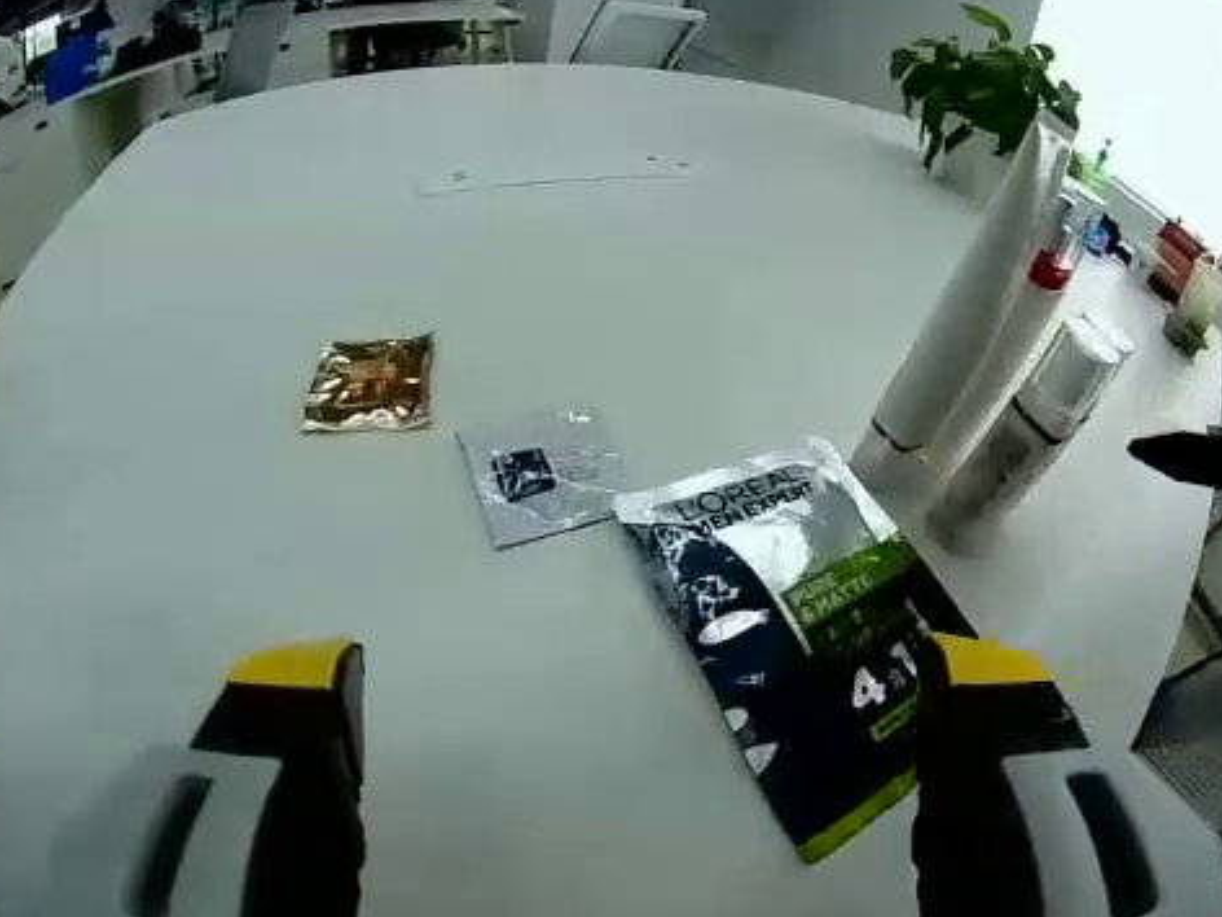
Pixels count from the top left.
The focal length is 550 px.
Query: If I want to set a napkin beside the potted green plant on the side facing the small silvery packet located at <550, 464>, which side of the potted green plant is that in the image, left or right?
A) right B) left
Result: B
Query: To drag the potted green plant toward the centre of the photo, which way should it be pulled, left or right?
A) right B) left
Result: B
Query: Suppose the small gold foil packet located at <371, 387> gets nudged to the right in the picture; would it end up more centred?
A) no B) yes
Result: B
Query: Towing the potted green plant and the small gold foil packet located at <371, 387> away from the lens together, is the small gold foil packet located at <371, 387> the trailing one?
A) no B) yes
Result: B
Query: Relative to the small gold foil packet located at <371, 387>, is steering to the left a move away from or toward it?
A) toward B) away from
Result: A
